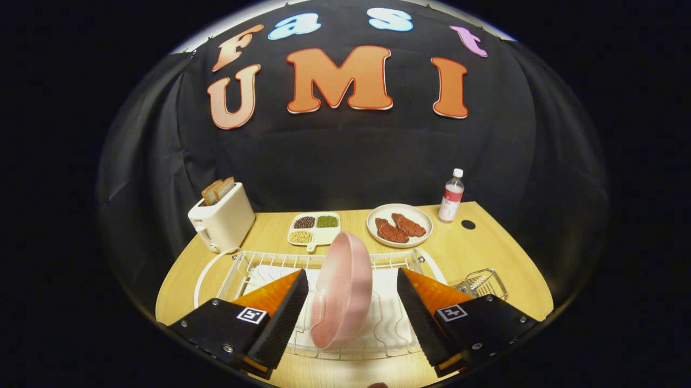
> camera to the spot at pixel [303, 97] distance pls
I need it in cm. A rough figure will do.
47 centimetres from the camera.
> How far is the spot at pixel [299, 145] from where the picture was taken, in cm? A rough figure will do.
Around 57 centimetres.
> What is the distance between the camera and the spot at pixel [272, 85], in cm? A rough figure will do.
Its depth is about 44 centimetres.
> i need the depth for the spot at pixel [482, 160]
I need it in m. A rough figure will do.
That's 0.57 metres.
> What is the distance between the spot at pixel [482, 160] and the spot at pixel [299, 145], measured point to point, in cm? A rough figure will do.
I'd say 73 centimetres.
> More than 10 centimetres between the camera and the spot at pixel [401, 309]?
Yes
